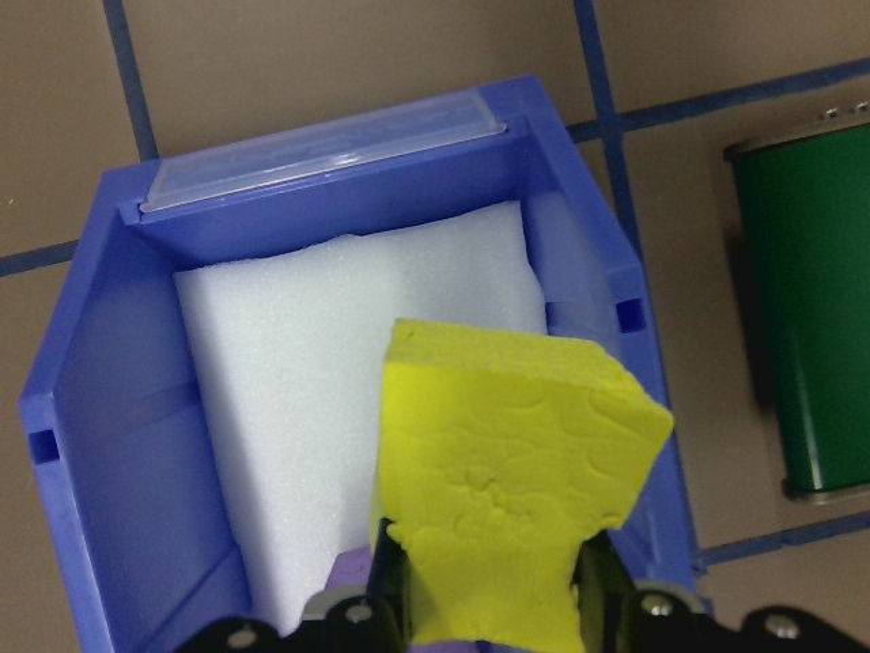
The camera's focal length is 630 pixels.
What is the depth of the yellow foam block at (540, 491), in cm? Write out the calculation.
True size ≈ 5.6 cm
Opposite edges: (376, 478), (636, 499)
Size in pixels = √((636 - 376)² + (499 - 478)²) = 261 px
Depth = focal length · true size / size in pixels = 630 · 5.6 / 261 = 13.5 cm
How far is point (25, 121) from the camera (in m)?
0.328
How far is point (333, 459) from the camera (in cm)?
31.3
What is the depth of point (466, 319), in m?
0.310
